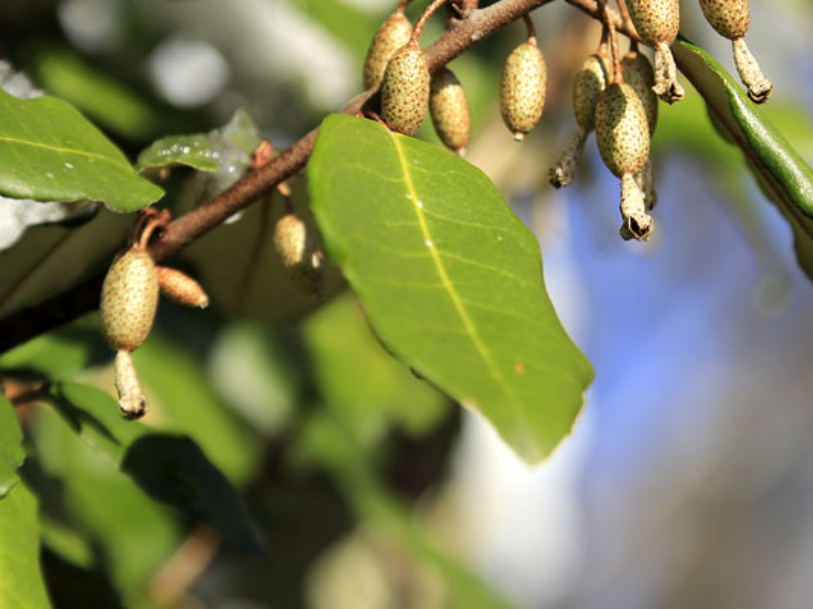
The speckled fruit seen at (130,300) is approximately 0.7 cm in width.
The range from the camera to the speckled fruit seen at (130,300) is 23.1 cm.
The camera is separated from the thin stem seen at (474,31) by 23.9 cm.
